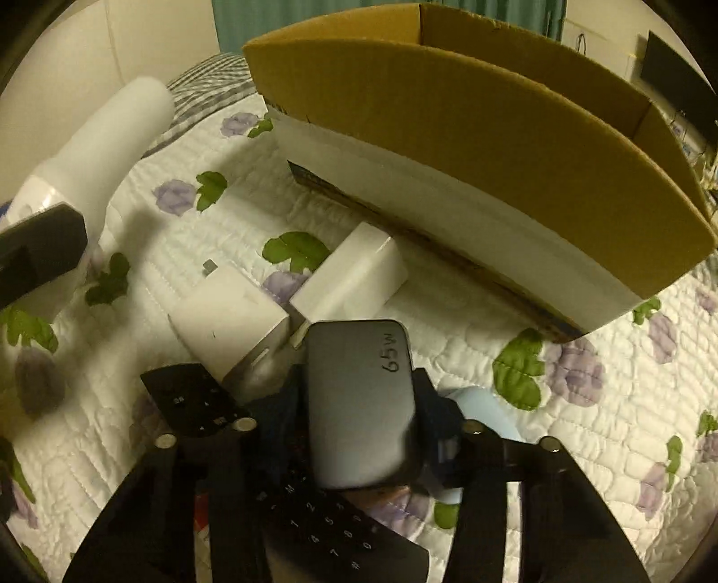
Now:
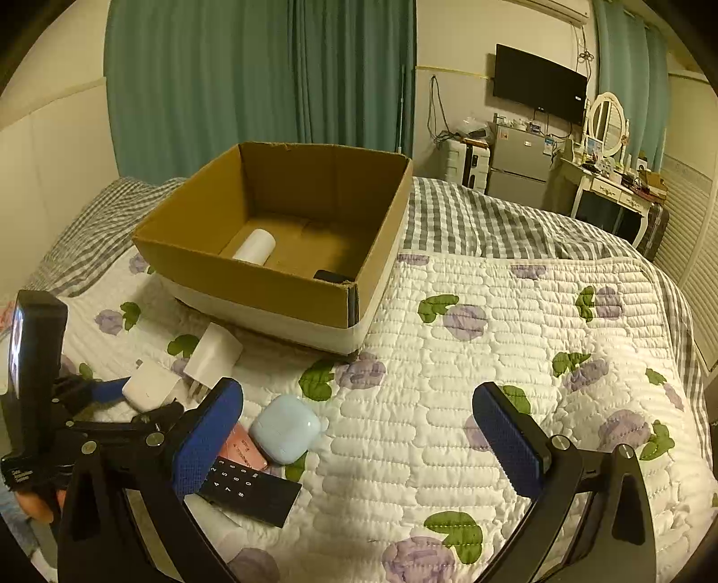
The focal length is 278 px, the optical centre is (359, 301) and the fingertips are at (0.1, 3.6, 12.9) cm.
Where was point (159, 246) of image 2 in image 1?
[303, 47]
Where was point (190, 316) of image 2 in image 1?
[309, 204]
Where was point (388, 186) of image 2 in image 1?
[628, 119]
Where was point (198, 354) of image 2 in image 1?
[330, 273]
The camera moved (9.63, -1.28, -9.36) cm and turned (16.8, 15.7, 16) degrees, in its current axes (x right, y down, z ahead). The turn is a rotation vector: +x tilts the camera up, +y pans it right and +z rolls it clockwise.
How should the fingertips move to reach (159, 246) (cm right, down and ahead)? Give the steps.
In image 1: (303, 47)
Lens distortion: too large to triangulate
Estimated depth: about 18.3 cm
Right of the camera: about -16.6 cm
Down from the camera: about -4.5 cm
From the fingertips = (right, down, depth) - fingertips = (-16.6, -4.5, 18.3) - (0.1, 3.6, 12.9) = (-16.7, -8.1, 5.4) cm
Between the fingers? no
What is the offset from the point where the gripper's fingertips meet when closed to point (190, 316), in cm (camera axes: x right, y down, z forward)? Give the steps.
In image 1: (309, 204)
Lens distortion: too large to triangulate
Estimated depth: about 26.6 cm
Right of the camera: about -18.8 cm
Down from the camera: about 1.7 cm
From the fingertips = (right, down, depth) - fingertips = (-18.8, 1.7, 26.6) - (0.1, 3.6, 12.9) = (-18.9, -1.9, 13.7) cm
Between the fingers? no
